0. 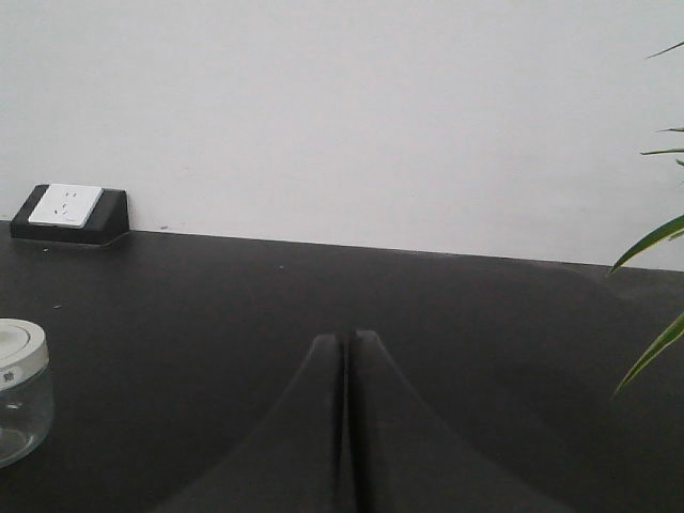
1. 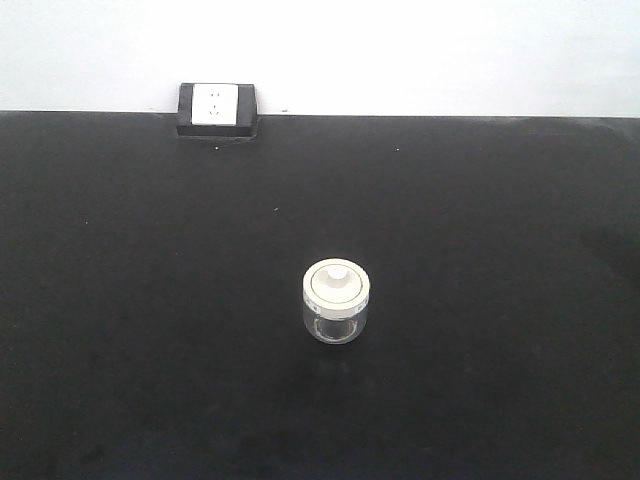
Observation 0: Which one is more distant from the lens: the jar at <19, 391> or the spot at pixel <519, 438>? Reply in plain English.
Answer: The spot at pixel <519, 438>, by depth.
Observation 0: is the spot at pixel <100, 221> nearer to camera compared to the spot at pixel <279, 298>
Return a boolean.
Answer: false
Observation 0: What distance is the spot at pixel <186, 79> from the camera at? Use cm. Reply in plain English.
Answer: About 82.0 cm.
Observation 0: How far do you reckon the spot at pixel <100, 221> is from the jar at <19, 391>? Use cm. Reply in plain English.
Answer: 51.2 cm
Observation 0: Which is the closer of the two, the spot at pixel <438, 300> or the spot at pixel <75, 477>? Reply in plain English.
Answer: The spot at pixel <75, 477> is nearer.
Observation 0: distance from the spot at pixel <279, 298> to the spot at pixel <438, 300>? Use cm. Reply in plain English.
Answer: About 20.5 cm apart.
